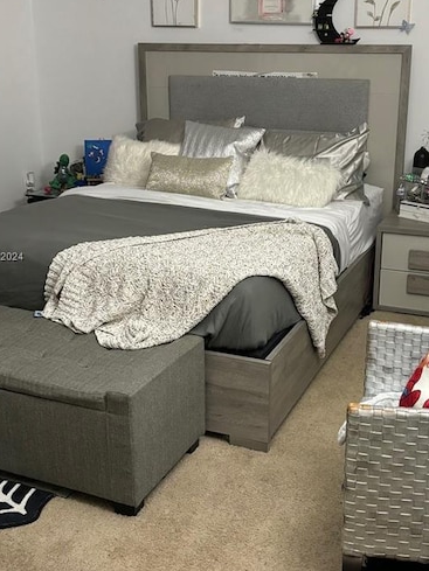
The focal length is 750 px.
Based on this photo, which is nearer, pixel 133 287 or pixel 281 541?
pixel 281 541

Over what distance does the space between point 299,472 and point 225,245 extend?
0.92m

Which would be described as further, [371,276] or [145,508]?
[371,276]

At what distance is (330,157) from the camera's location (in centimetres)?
384

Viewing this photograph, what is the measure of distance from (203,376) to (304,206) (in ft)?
4.20

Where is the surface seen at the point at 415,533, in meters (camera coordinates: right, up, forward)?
(0.46, -0.57, 1.72)

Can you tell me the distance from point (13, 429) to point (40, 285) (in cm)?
70

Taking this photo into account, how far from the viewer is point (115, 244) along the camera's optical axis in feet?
9.63

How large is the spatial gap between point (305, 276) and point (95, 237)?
87cm

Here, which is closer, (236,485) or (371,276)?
(236,485)

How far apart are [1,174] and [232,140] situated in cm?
164

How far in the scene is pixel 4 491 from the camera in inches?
96.8

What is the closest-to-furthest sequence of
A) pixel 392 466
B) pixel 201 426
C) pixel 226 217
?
pixel 392 466, pixel 201 426, pixel 226 217

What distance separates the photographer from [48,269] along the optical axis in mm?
2908

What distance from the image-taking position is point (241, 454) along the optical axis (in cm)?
268

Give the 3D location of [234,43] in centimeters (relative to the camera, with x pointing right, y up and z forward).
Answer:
(12, 140, 428)

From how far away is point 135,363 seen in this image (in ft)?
7.98

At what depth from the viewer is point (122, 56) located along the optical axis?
4.59 m

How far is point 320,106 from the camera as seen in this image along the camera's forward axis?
407 cm

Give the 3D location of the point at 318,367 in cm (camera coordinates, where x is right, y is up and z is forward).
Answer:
(45, -35, 319)

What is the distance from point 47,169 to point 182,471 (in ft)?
9.97

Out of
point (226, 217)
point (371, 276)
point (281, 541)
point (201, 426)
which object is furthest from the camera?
point (371, 276)

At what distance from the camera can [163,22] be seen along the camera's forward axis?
442 cm
